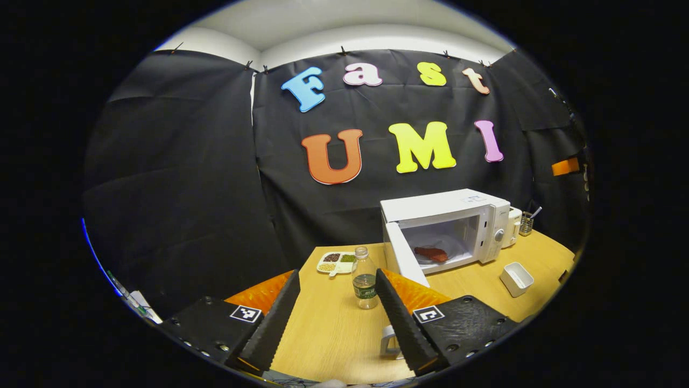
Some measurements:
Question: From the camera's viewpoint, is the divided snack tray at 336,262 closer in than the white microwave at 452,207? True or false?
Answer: false

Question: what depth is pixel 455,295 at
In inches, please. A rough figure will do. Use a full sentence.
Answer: Pixel 455,295 lies at roughly 12 in from the camera.

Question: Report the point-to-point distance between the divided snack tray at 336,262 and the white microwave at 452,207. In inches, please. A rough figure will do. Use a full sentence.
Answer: The estimated distance from the white microwave at 452,207 to the divided snack tray at 336,262 is 18 in.

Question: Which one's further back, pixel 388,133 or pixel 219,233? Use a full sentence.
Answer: Of pixel 388,133 and pixel 219,233, the one sitting further away is pixel 388,133.

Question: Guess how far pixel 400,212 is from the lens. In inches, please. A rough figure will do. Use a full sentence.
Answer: Relative to the camera, pixel 400,212 sits at a depth of 18 in.

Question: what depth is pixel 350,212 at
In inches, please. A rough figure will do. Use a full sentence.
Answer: Relative to the camera, pixel 350,212 sits at a depth of 34 in.

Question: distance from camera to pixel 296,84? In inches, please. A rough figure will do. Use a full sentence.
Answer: The distance between the lens and pixel 296,84 is 31 in.

